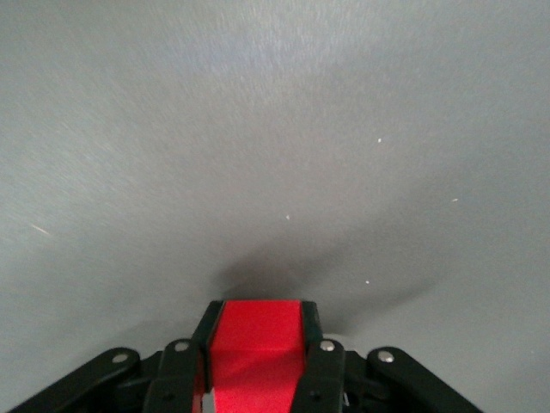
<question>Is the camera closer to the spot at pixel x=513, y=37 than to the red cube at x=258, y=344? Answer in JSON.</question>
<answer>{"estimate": false}</answer>
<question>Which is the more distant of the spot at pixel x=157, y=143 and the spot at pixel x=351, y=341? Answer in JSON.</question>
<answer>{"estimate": "spot at pixel x=351, y=341"}</answer>
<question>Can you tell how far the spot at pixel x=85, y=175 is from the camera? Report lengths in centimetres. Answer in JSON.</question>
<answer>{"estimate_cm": 14.4}</answer>
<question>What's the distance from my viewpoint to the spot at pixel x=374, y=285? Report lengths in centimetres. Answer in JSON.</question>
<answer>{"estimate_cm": 16.8}</answer>
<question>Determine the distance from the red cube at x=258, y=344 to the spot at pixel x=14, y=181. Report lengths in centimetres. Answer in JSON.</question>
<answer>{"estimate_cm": 12.4}</answer>
